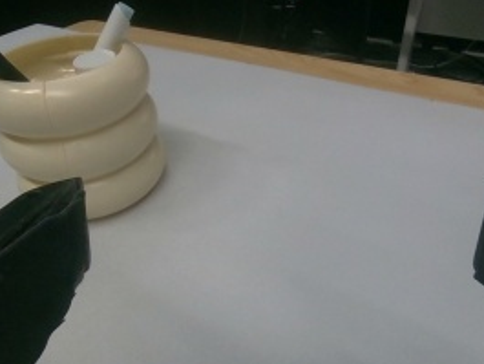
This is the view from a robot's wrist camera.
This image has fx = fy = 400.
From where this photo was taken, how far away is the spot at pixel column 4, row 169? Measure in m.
0.319 metres.
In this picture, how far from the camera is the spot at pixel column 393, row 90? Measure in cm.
The camera is 43.4 centimetres from the spot at pixel column 393, row 90.
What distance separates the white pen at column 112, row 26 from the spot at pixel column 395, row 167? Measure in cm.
My estimate is 21.9 centimetres.
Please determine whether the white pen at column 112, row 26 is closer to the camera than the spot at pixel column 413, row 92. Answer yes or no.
yes
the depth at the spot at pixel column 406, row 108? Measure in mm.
The spot at pixel column 406, row 108 sits about 362 millimetres away.
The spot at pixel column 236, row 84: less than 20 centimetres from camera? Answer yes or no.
no
